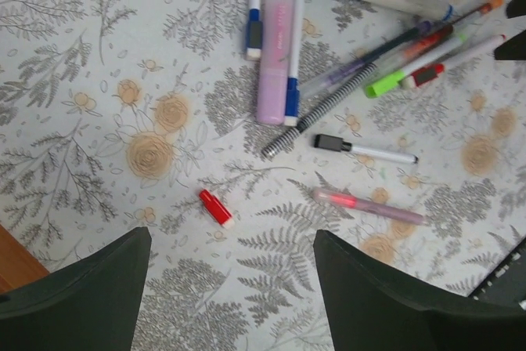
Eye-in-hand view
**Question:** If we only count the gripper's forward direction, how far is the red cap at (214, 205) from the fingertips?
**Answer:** Counting only the direction the gripper points, the red cap at (214, 205) is ahead of the jaw tips by 0.098 metres.

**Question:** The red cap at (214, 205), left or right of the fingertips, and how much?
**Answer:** Centering the tool tip on the red cap at (214, 205) calls for a sideways translation of 0.018 metres left.

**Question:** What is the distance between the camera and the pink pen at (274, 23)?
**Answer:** The estimated depth of the pink pen at (274, 23) from the camera is 0.280 metres.

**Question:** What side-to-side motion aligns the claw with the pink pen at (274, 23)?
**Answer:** I need to move sideways to line up with the pink pen at (274, 23), and the move is 0.032 metres right.

